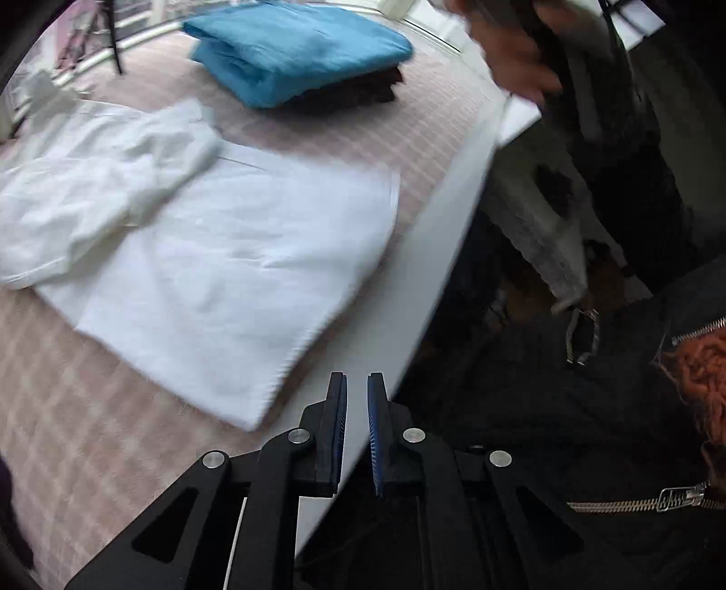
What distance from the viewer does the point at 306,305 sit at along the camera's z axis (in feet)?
0.716

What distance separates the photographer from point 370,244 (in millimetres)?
252

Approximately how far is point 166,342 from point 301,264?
0.126m

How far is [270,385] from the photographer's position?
0.627 ft

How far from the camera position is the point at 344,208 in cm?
25.6

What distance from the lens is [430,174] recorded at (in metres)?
0.356

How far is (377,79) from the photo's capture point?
0.316 meters

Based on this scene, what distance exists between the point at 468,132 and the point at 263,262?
0.521 metres

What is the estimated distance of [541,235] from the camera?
787 mm

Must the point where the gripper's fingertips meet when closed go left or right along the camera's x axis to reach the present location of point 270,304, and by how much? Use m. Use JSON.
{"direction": "left", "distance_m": 0.069}

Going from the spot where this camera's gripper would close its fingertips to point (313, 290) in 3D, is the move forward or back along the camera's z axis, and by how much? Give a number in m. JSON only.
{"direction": "forward", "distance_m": 0.093}

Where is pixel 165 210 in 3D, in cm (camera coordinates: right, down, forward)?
(-17.8, -8.7, 20.0)

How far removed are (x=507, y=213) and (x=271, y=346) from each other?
0.892m

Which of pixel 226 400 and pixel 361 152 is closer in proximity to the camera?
pixel 226 400

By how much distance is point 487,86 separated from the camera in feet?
2.545

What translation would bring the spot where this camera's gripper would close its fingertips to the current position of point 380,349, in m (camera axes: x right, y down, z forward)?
(0.019, 0.004, 0.116)

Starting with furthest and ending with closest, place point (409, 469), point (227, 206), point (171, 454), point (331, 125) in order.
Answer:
point (331, 125) > point (227, 206) > point (171, 454) > point (409, 469)

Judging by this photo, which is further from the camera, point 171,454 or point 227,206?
point 227,206

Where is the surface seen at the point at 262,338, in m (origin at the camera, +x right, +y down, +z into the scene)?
(-0.073, 0.025, 0.200)

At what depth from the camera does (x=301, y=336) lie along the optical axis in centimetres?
21.0

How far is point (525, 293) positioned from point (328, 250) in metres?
1.054

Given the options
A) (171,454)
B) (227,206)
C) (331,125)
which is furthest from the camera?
(331,125)

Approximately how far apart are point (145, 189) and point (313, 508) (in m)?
0.325

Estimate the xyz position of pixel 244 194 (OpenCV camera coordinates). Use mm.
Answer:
(-107, -103, 229)

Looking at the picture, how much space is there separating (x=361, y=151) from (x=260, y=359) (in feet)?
0.895

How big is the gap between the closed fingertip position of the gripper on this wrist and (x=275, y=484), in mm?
80

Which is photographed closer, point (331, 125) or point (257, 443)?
point (257, 443)
